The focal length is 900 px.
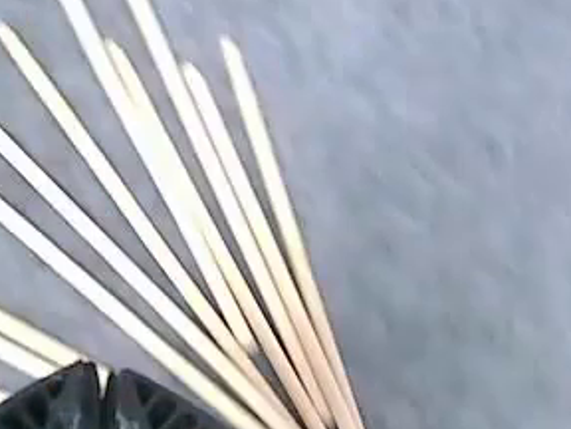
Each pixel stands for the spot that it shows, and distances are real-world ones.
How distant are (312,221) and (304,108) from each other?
0.04 m

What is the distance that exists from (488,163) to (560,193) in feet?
0.12

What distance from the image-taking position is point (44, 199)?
11.23 inches

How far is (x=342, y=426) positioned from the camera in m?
0.33

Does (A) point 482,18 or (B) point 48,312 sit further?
(A) point 482,18

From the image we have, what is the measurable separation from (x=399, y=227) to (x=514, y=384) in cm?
7.7

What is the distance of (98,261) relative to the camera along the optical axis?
292mm

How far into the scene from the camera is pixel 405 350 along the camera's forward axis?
0.34m

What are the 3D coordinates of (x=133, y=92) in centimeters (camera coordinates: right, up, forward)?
(-5.1, 4.2, 30.4)

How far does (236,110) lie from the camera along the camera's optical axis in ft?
1.05

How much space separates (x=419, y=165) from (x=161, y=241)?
109mm

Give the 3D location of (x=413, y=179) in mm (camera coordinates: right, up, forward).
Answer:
(47, 13, 353)

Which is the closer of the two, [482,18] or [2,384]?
[2,384]

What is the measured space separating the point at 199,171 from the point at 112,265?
46mm

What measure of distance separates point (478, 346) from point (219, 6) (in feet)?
0.53

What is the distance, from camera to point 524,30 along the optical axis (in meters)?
0.39

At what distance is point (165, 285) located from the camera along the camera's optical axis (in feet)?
0.99

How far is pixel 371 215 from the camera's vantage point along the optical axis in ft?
1.12

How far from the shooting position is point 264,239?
32.0 cm

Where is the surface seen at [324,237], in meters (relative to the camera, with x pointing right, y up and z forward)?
(0.014, -0.008, 0.332)

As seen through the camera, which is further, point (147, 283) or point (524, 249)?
point (524, 249)
